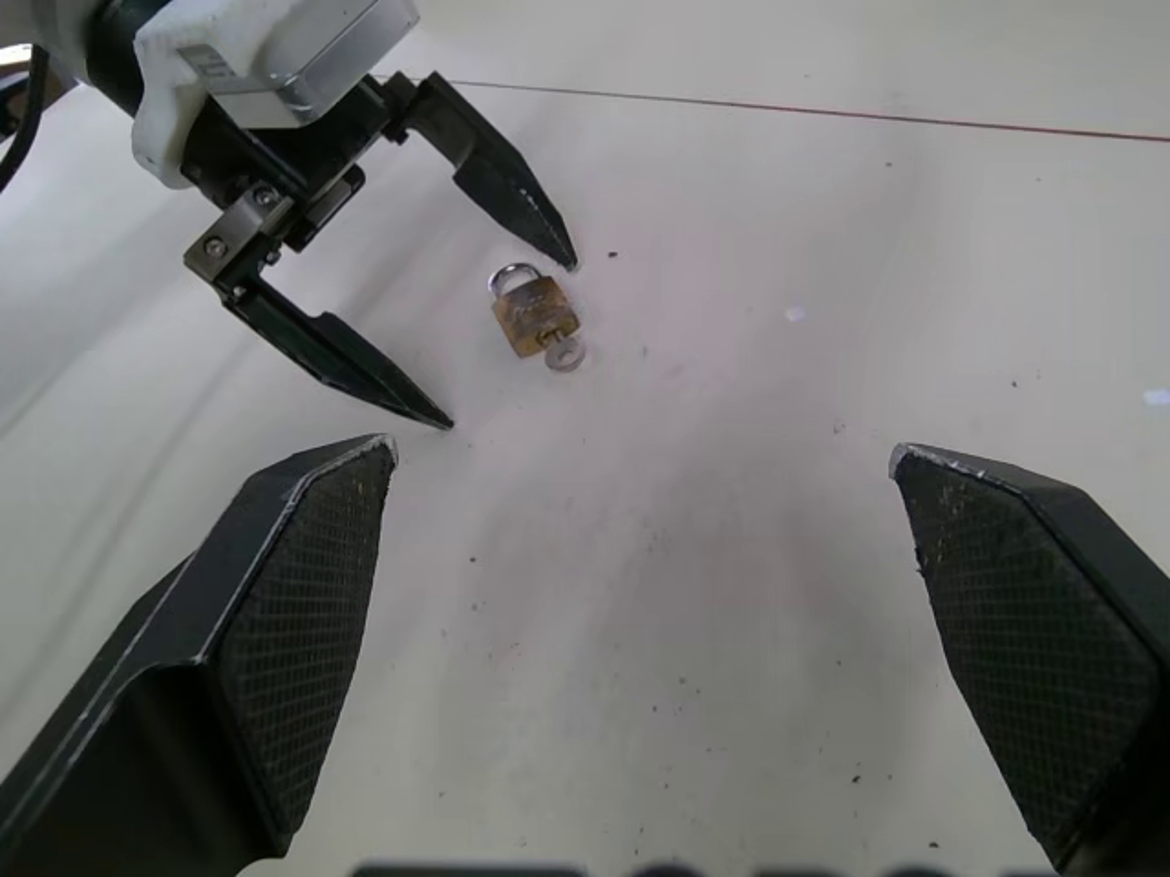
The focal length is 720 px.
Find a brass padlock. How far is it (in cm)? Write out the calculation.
Position in the image: (534, 311)
Edges: (507, 336), (567, 301)
Apparent size = sqrt((567 - 507)**2 + (336 - 301)**2) = 69 px
True size ~ 2.2 cm
Distance = focal length * true size / apparent size = 720 * 2.2 / 69 = 23.0 cm
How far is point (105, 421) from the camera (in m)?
0.286
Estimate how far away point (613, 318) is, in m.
0.230
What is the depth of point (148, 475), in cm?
25.9
